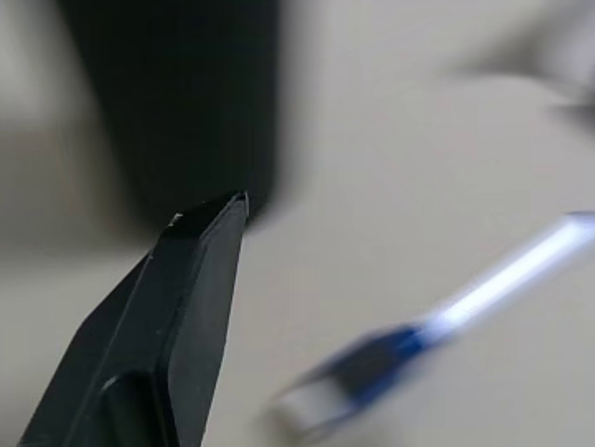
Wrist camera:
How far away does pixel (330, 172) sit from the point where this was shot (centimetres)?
25.8
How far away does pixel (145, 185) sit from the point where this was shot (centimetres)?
21.0
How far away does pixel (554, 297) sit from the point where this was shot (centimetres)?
21.2
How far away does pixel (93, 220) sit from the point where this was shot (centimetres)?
25.1
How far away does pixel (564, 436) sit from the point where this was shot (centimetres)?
18.2
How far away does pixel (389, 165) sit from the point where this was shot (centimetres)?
25.7
